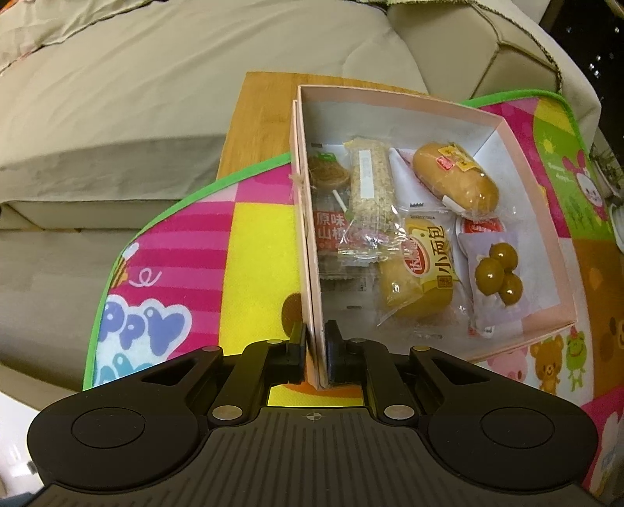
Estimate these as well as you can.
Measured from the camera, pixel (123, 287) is 179 mm away.
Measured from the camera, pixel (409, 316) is 180 mm away.
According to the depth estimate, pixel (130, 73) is 295 mm from the camera.
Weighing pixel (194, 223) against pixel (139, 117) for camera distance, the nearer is pixel (194, 223).
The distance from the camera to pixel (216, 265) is 199 mm.
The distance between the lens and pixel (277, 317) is 196 mm.
